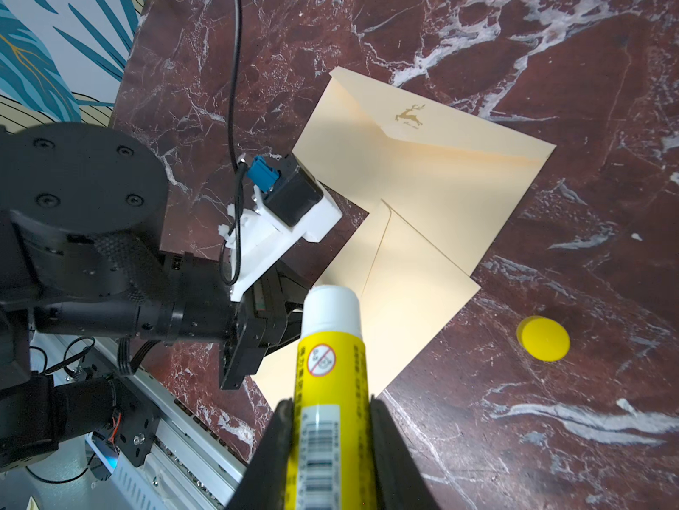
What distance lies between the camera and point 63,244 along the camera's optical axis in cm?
10.4

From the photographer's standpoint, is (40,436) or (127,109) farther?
(127,109)

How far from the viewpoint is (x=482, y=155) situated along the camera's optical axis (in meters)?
0.24

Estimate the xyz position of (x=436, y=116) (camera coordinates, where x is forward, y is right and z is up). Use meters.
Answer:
(0.256, 0.086, 0.115)

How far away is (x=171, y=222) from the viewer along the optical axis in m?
0.40

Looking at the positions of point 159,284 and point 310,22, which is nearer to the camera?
point 159,284

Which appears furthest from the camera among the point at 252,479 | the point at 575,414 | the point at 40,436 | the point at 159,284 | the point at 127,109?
the point at 127,109

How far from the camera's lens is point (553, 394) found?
205 millimetres

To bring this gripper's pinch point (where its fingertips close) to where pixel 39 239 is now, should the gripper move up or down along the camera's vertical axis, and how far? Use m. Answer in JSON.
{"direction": "up", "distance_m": 0.055}

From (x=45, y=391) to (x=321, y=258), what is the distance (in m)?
0.34

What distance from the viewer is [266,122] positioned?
34.7cm

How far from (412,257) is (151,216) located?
198 mm

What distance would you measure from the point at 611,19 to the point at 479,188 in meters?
0.14

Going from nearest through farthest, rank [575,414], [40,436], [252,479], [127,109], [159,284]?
[252,479] < [159,284] < [575,414] < [40,436] < [127,109]

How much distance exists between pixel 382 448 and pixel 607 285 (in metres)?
0.21

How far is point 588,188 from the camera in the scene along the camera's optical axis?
0.21 metres

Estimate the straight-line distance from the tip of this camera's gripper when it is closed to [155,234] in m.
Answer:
0.11

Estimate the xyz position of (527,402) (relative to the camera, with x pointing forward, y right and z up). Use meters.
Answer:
(0.210, 0.133, -0.098)

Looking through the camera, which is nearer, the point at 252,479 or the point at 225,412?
the point at 252,479

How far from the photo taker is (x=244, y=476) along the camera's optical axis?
62mm

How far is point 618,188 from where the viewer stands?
20.3cm

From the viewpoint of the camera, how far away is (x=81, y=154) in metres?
0.12

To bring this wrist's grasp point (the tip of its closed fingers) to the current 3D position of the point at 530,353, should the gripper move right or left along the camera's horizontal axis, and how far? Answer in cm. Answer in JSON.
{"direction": "right", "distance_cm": 12.8}

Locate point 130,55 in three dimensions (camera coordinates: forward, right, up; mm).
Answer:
(510, -388, 346)

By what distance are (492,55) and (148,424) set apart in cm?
52.9

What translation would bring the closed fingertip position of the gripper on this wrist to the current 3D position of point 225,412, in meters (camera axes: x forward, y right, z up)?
(0.225, -0.126, -0.116)

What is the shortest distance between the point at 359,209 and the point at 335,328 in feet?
0.64
